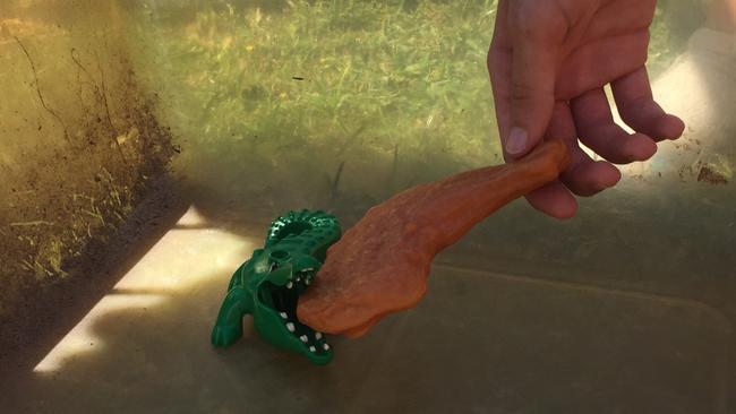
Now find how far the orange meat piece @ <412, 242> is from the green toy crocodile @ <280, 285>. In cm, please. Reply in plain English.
Straight line: 7.5 cm.
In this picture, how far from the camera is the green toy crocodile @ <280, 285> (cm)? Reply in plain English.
Looks like 56.8 cm.
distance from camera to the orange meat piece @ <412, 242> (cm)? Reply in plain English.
It's roughly 52.7 cm from the lens.
